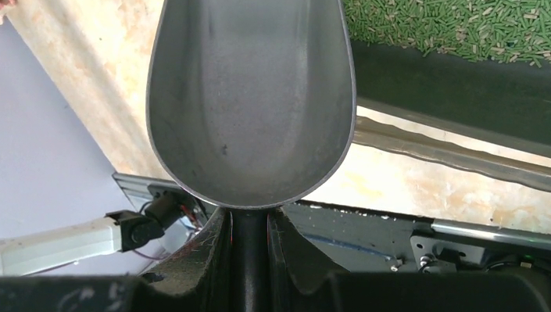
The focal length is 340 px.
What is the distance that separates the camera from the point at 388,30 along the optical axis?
252 mm

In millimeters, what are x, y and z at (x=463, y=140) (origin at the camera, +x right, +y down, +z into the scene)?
(110, -9, 202)

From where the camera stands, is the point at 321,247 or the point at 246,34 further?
the point at 321,247

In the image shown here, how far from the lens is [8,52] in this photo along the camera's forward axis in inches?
29.53

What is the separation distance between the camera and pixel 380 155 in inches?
13.13

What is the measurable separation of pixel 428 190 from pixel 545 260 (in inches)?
4.06

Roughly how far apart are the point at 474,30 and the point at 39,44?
79.6cm

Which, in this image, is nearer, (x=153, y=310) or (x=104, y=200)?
(x=153, y=310)

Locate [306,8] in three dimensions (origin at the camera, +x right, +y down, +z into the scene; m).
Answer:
(0.013, -0.063, 0.146)

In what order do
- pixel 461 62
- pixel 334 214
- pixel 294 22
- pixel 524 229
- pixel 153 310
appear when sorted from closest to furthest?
pixel 153 310 < pixel 294 22 < pixel 461 62 < pixel 524 229 < pixel 334 214

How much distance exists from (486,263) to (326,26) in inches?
11.32

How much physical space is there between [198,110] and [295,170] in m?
0.049

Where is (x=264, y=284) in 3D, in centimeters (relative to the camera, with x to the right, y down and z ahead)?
(-0.4, 4.2, 11.0)

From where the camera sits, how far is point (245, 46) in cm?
14.8

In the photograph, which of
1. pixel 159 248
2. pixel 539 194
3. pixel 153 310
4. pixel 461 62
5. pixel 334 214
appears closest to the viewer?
pixel 153 310

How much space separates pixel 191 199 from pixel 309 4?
0.563m

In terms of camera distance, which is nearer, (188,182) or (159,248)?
(188,182)

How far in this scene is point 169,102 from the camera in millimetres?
136

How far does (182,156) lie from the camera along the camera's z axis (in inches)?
5.31

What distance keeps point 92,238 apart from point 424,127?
570 mm

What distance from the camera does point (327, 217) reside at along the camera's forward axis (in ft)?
1.445

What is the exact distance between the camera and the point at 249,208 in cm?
12.4

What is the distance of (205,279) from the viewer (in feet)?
0.223
